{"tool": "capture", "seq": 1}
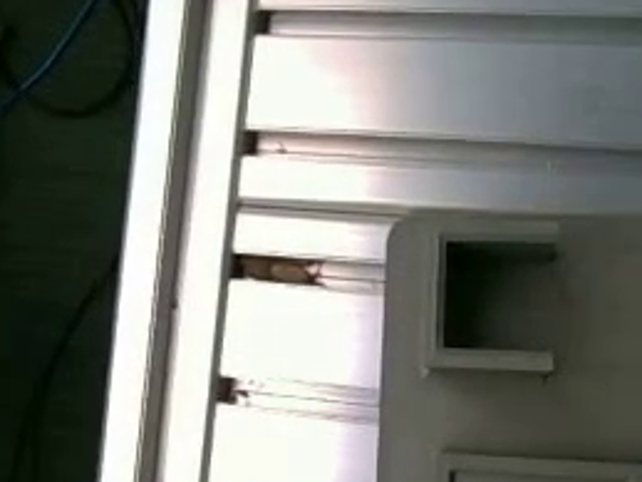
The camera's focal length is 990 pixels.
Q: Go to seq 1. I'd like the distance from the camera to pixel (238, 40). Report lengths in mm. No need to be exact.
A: Maybe 309 mm.
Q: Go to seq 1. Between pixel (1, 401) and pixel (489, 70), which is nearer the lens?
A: The closer one is pixel (489, 70).
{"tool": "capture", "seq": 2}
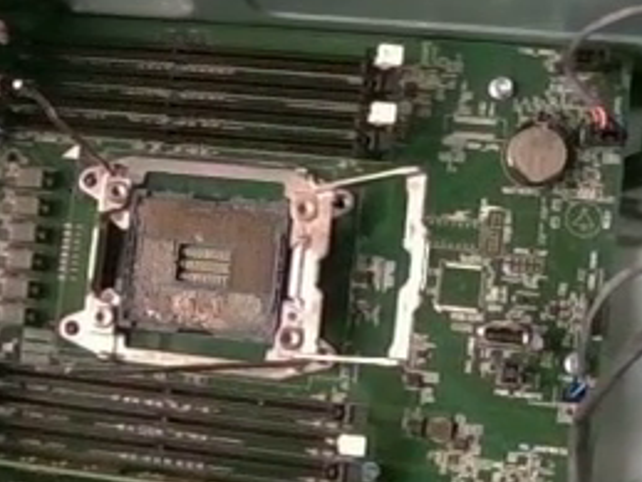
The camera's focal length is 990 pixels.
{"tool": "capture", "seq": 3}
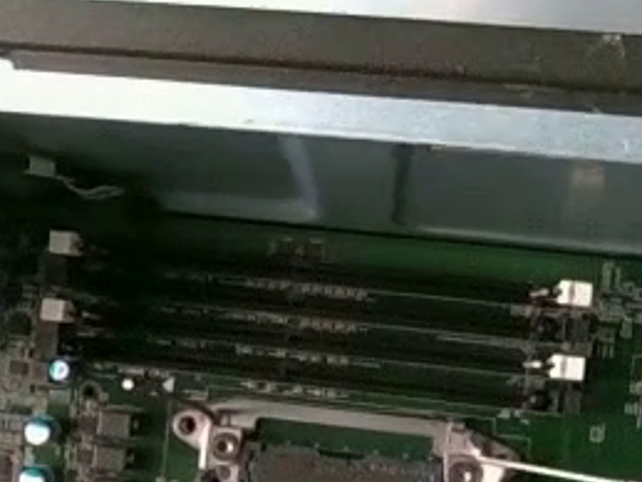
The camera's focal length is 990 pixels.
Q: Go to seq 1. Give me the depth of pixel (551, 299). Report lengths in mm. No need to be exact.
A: Roughly 281 mm.
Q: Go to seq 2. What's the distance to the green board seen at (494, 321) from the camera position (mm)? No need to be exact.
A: Maybe 360 mm.
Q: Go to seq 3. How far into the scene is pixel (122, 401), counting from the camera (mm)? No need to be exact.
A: Roughly 302 mm from the viewpoint.
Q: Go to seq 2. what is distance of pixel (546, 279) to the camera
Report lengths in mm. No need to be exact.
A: Close to 361 mm.
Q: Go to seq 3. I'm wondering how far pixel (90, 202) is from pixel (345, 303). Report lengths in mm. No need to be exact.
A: roughly 85 mm
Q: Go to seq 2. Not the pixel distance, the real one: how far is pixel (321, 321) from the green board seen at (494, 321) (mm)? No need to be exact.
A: They're about 63 mm apart.
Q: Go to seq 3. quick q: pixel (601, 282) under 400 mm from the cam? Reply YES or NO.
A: YES
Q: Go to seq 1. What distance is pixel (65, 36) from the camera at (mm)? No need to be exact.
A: Somewhere near 1127 mm.
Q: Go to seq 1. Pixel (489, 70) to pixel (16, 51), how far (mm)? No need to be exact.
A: Close to 936 mm.
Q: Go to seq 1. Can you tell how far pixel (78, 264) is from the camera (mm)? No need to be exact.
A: The depth is 1082 mm.
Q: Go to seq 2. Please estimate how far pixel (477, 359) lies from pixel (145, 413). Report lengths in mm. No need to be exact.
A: I'd say 123 mm.
